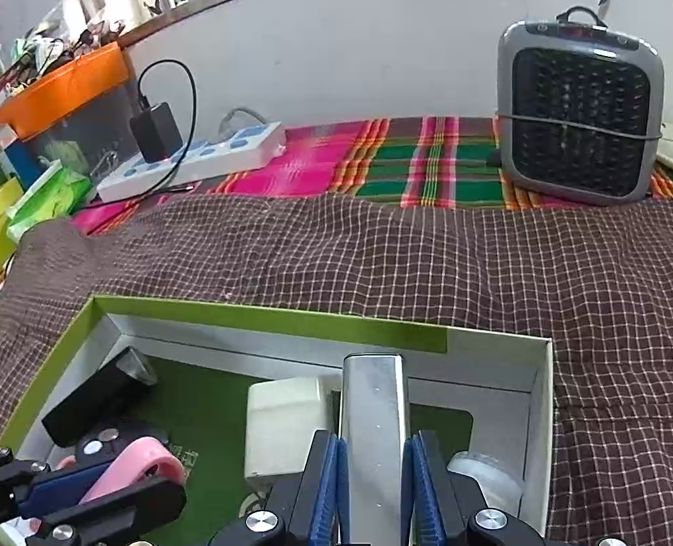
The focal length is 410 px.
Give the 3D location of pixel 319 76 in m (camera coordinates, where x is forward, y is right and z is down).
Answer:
(0.490, -0.027, -0.260)

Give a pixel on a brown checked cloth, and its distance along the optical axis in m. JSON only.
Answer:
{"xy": [670, 347], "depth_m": 0.140}

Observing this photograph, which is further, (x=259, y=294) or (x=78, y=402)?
(x=259, y=294)

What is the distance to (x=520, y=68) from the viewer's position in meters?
0.225

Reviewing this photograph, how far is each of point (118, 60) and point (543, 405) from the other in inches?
29.09

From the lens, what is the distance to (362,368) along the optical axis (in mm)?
132

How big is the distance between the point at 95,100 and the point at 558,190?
2.155 ft

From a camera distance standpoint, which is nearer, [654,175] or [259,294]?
[259,294]

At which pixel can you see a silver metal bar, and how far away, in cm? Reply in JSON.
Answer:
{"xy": [374, 446], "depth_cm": 10.9}

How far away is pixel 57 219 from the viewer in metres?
0.388

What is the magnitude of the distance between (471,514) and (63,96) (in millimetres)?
680

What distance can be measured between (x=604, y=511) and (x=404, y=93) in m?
0.472

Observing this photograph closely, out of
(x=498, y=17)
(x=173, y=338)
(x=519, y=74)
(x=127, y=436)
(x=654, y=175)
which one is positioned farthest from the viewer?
(x=498, y=17)

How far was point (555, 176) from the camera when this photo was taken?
0.252 metres

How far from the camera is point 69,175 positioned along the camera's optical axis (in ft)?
1.713

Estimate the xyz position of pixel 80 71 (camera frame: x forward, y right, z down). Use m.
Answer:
(0.479, -0.393, -0.328)

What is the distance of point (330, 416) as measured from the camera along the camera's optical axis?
0.144 metres

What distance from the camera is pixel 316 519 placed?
75 mm

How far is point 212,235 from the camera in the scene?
0.289 meters
